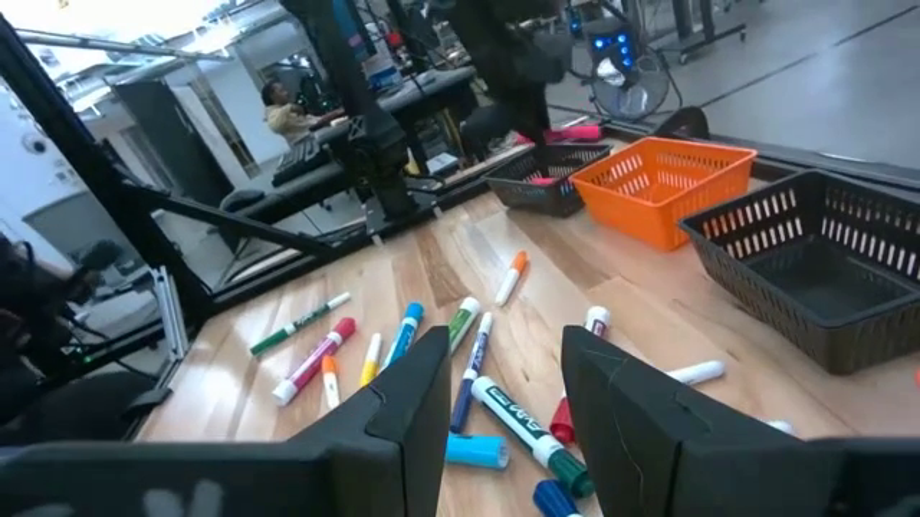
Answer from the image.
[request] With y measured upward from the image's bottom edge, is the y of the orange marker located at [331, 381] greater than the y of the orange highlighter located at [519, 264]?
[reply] No.
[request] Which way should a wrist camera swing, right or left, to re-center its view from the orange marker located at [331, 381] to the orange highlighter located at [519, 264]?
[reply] Right.
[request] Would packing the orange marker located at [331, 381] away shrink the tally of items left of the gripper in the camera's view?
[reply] Yes.
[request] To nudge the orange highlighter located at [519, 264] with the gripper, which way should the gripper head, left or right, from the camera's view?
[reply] Right.
